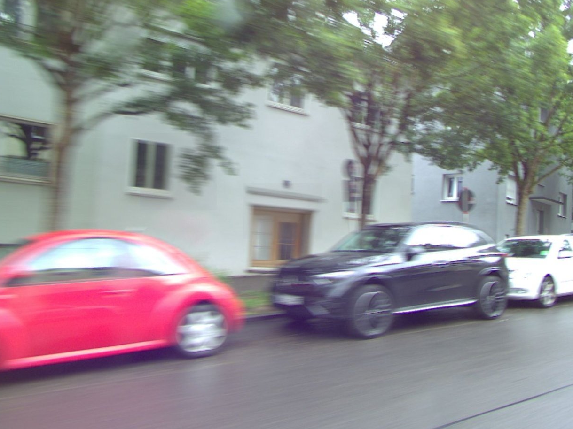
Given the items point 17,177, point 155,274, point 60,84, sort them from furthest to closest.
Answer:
point 17,177
point 60,84
point 155,274

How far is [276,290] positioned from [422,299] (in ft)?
7.54

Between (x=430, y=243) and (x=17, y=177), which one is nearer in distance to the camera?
(x=430, y=243)

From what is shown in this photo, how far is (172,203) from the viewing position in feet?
38.9

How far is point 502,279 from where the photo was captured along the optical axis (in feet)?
27.6

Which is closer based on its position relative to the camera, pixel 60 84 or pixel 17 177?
pixel 60 84

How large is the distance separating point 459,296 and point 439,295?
0.45 m

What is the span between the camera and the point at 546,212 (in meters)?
24.9

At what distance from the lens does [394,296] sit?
6.82 meters

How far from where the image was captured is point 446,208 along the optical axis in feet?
71.0

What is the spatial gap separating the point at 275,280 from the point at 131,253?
7.20 feet

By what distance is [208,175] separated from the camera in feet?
40.7

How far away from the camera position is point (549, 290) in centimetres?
975

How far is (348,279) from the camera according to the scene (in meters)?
6.36

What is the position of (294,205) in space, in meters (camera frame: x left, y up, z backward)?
(-0.24, 0.27, -14.54)

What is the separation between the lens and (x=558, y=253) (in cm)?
1010

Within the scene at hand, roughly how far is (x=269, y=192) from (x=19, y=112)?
6862mm

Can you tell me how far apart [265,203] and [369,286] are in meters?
7.65

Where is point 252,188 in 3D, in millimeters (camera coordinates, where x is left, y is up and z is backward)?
(991, 718, -13163)

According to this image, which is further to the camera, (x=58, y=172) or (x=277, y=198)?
(x=277, y=198)

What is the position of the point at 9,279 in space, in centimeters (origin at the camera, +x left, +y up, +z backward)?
(267, -61, -433)

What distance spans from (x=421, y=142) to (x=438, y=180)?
1038cm

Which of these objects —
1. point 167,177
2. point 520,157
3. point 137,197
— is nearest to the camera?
point 137,197
